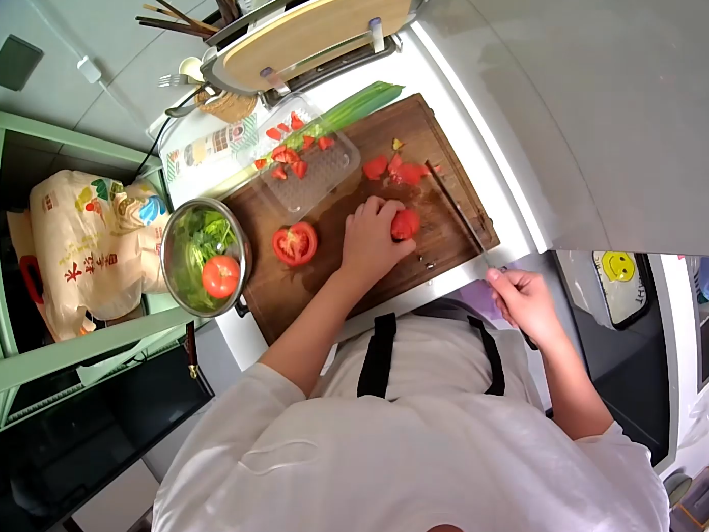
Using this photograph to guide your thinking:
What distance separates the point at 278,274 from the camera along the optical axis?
0.528 metres

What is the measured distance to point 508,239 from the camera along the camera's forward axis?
47.2 cm

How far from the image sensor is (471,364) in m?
0.339

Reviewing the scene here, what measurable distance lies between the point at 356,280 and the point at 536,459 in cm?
29.6

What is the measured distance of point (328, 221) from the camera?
50.9cm

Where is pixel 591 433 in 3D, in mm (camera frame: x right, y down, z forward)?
(293, 218, 271)

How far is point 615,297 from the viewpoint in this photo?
0.629 m

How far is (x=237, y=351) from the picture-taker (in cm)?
56.3

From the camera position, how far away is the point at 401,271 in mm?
495

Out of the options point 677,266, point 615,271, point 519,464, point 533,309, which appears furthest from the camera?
point 615,271

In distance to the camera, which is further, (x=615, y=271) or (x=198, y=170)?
(x=615, y=271)

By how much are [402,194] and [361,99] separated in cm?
18.4

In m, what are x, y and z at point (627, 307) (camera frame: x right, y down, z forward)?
(0.707, 0.112, 0.583)

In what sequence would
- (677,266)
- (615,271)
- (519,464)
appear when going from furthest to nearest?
(615,271) → (677,266) → (519,464)

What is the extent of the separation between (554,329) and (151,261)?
67.8 cm

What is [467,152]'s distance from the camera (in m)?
0.474

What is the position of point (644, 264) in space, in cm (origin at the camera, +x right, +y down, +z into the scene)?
(68.4, -0.3, 50.7)

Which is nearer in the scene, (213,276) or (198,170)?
(213,276)

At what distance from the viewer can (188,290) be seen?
0.567m

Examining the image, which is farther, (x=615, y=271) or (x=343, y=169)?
(x=615, y=271)

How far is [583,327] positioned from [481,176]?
0.987 meters

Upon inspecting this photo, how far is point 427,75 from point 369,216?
0.296 meters

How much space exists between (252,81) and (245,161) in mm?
150
